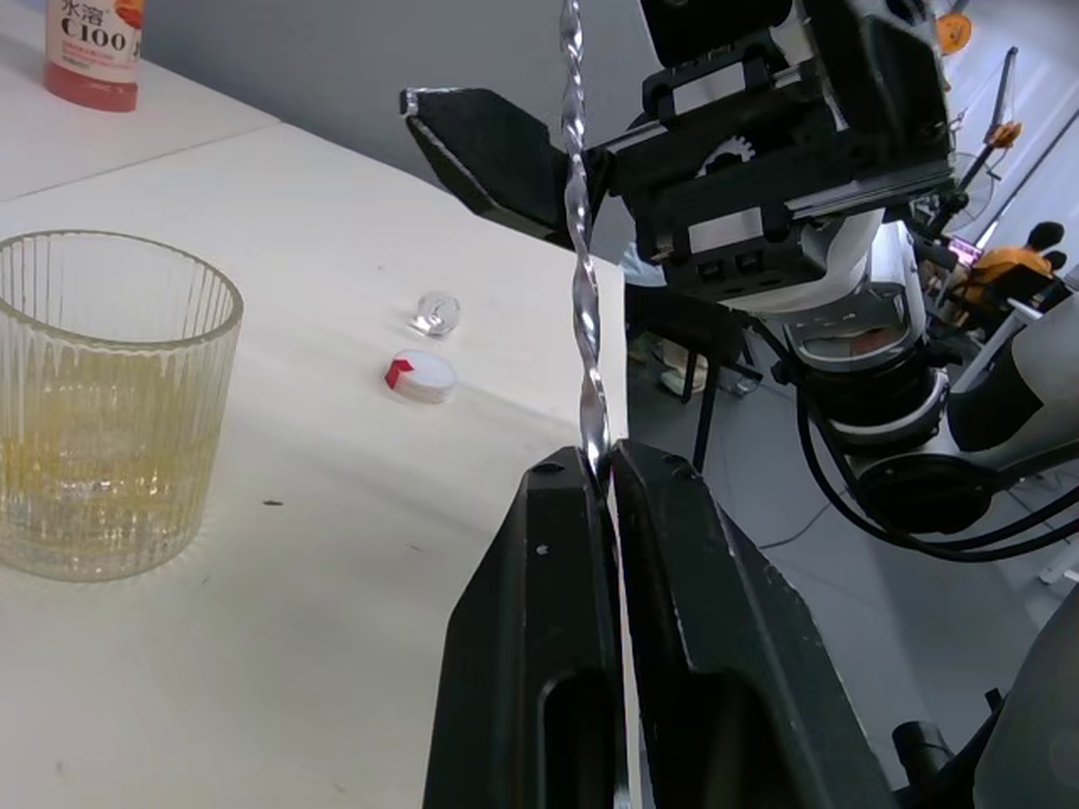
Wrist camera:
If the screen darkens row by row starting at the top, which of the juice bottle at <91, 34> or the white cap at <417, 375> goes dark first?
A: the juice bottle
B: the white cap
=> A
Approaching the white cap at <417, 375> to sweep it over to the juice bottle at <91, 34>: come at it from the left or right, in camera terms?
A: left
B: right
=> B
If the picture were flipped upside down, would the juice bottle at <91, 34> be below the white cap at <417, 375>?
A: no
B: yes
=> B
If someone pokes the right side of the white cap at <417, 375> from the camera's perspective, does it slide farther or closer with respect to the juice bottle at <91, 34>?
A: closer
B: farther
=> A
